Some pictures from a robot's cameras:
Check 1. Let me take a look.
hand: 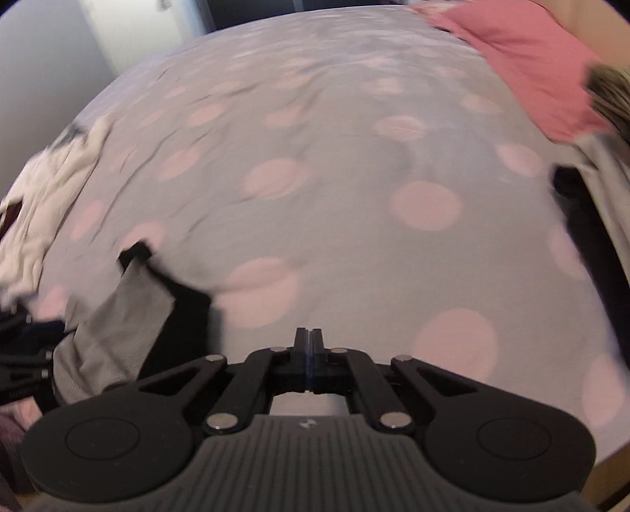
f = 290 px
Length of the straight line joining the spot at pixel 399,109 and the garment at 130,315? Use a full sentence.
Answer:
The distance separating the spot at pixel 399,109 and the garment at 130,315 is roughly 0.432 meters.
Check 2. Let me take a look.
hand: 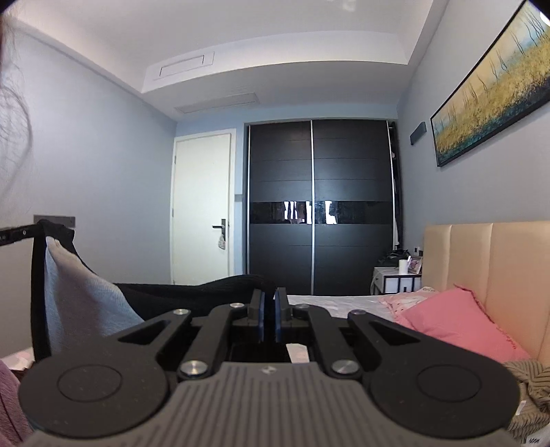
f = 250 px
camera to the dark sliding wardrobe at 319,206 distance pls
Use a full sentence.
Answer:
From where the picture was taken, the dark sliding wardrobe at 319,206 is about 2.780 meters away.
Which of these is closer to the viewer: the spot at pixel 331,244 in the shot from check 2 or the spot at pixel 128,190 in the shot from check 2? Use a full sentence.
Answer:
Checking the spot at pixel 331,244 in the shot from check 2 against the spot at pixel 128,190 in the shot from check 2, the one with less depth is the spot at pixel 128,190 in the shot from check 2.
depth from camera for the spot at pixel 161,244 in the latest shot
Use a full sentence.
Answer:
The spot at pixel 161,244 in the latest shot sits 2.863 meters from the camera.
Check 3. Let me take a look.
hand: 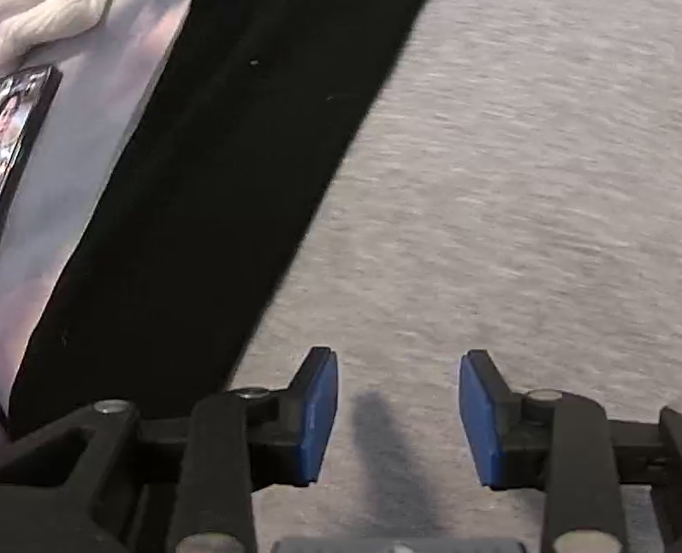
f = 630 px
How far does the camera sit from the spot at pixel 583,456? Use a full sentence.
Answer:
Looking through the camera, the spot at pixel 583,456 is about 0.077 meters away.
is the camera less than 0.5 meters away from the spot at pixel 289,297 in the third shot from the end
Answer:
yes
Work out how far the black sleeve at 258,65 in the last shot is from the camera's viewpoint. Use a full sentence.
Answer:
Looking through the camera, the black sleeve at 258,65 in the last shot is about 0.255 meters away.
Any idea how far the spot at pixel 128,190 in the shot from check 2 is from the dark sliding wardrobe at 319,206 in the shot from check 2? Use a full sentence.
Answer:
The spot at pixel 128,190 in the shot from check 2 and the dark sliding wardrobe at 319,206 in the shot from check 2 are 2.028 meters apart.
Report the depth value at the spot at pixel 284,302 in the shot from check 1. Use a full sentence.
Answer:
The spot at pixel 284,302 in the shot from check 1 has a depth from the camera of 0.246 meters.
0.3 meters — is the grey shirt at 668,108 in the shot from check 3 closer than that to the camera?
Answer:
yes
